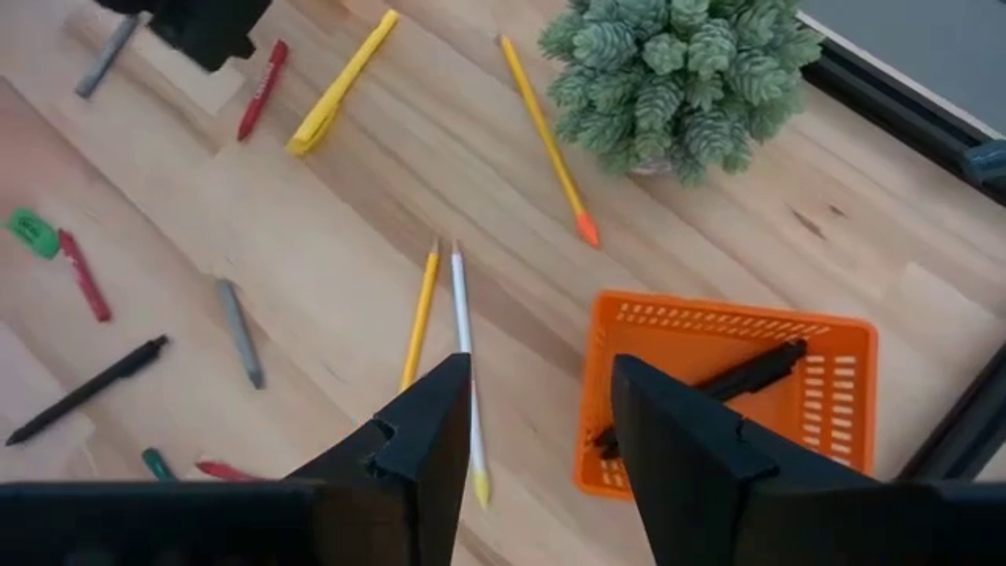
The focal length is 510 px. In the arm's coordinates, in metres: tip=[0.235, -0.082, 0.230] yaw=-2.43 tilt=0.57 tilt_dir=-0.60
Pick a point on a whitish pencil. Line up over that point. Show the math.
Whitish pencil: at (464, 340)
Going straight down, the gripper lands at: (572, 379)
Gap right in the image ~ -0.073 m
Gap up in the image ~ 0.027 m
Image right, in the arm's axes = (cos(yaw), sin(yaw)) = (cos(-2.43), sin(-2.43)) = (-0.757, -0.653)
Image up, in the arm's axes = (-sin(yaw), cos(yaw)) = (0.653, -0.757)
Move = gap right * image right + gap up * image up = -0.073 * (-0.757, -0.653) + 0.027 * (0.653, -0.757) = (0.073, 0.027) m
New position = tip + move = (0.235, -0.082) + (0.073, 0.027) = (0.308, -0.055) m
Length of the move = sqrt(0.073**2 + 0.027**2) = 0.078 m
Already lined up (within 0.02 m)? 0.078 >= 0.02, so no
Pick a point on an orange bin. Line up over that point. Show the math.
Orange bin: at (731, 385)
Going straight down, the gripper lands at: (572, 379)
Gap right in the image ~ 0.100 m
Gap up in the image ~ -0.004 m
Image right, in the arm's axes = (cos(yaw), sin(yaw)) = (cos(-2.43), sin(-2.43)) = (-0.757, -0.653)
Image up, in the arm's axes = (-sin(yaw), cos(yaw)) = (0.653, -0.757)
Move = gap right * image right + gap up * image up = 0.100 * (-0.757, -0.653) + (-0.004) * (0.653, -0.757) = (-0.078, -0.062) m
New position = tip + move = (0.235, -0.082) + (-0.078, -0.062) = (0.157, -0.144) m
Length of the move = sqrt((-0.078)**2 + (-0.062)**2) = 0.100 m
Already lined up (within 0.02 m)? 0.100 >= 0.02, so no
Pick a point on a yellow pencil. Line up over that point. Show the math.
Yellow pencil: at (420, 315)
Going straight down, the gripper lands at: (572, 379)
Gap right in the image ~ -0.105 m
Gap up in the image ~ 0.044 m
Image right, in the arm's axes = (cos(yaw), sin(yaw)) = (cos(-2.43), sin(-2.43)) = (-0.757, -0.653)
Image up, in the arm's axes = (-sin(yaw), cos(yaw)) = (0.653, -0.757)
Move = gap right * image right + gap up * image up = -0.105 * (-0.757, -0.653) + 0.044 * (0.653, -0.757) = (0.108, 0.035) m
New position = tip + move = (0.235, -0.082) + (0.108, 0.035) = (0.343, -0.047) m
Length of the move = sqrt(0.108**2 + 0.035**2) = 0.114 m
Already lined up (within 0.02 m)? 0.114 >= 0.02, so no
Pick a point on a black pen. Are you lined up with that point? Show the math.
Black pen: at (760, 373)
Going straight down, the gripper lands at: (572, 379)
Gap right in the image ~ 0.117 m
Gap up in the image ~ 0.004 m
Image right, in the arm's axes = (cos(yaw), sin(yaw)) = (cos(-2.43), sin(-2.43)) = (-0.757, -0.653)
Image up, in the arm's axes = (-sin(yaw), cos(yaw)) = (0.653, -0.757)
Move = gap right * image right + gap up * image up = 0.117 * (-0.757, -0.653) + 0.004 * (0.653, -0.757) = (-0.086, -0.079) m
New position = tip + move = (0.235, -0.082) + (-0.086, -0.079) = (0.149, -0.161) m
Length of the move = sqrt((-0.086)**2 + (-0.079)**2) = 0.117 m
Lined up (within 0.02 m)? 0.117 >= 0.02, so no
